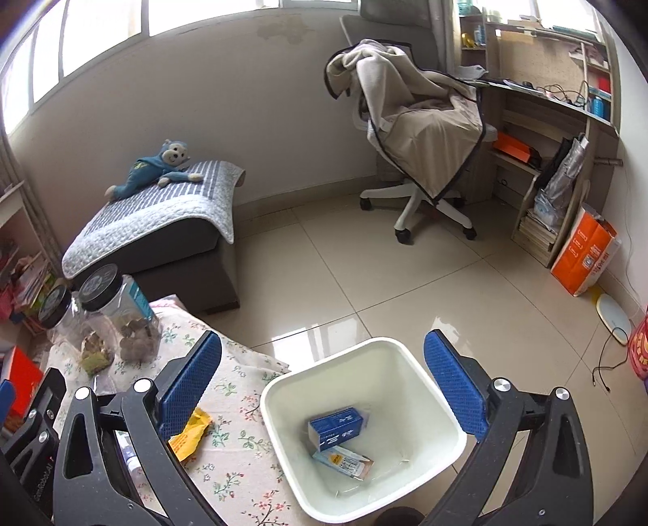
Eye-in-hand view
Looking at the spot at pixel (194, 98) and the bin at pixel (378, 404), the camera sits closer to the bin at pixel (378, 404).
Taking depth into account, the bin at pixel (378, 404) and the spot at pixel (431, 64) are 140.9 cm apart.
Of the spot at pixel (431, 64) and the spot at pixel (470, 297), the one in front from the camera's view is the spot at pixel (470, 297).
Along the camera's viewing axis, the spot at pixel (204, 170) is 74.4 cm out.
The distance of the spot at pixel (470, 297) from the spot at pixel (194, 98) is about 134.5 cm.
